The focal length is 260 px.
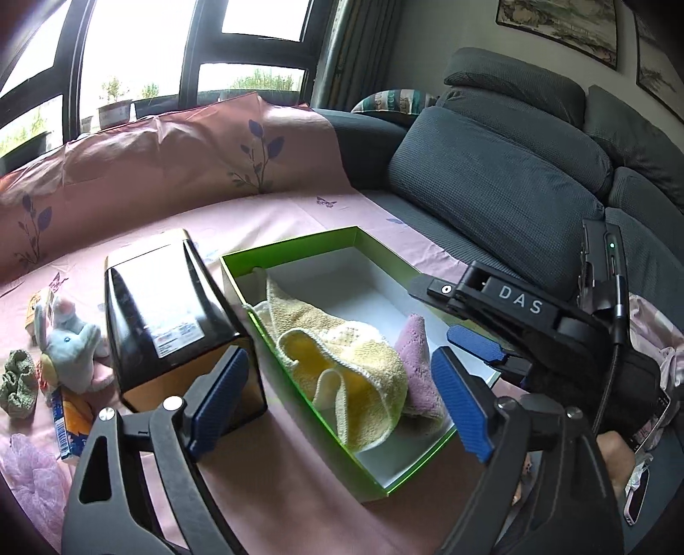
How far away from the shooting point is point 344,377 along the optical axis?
189 mm

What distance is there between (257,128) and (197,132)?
5.61 inches

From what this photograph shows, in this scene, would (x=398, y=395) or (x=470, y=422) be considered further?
(x=398, y=395)

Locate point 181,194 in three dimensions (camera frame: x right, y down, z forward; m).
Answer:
(-0.347, -0.182, 0.465)

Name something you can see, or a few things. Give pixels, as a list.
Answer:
- green box (299, 416)

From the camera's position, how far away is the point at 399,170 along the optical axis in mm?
751

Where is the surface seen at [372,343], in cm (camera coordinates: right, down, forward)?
(2.5, 5.3, 21.4)

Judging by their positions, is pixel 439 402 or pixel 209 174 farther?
pixel 209 174

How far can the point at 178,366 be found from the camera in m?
0.112

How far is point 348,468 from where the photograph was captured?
0.467 ft

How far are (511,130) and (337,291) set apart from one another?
2.525ft

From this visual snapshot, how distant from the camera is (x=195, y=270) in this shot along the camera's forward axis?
0.558ft

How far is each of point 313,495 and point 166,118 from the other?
2.376 feet

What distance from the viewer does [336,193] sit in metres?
0.664

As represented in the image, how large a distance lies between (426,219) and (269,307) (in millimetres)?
566

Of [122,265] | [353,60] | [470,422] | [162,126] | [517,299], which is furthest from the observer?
[353,60]

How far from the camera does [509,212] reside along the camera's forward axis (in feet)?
1.829

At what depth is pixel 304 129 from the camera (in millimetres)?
594
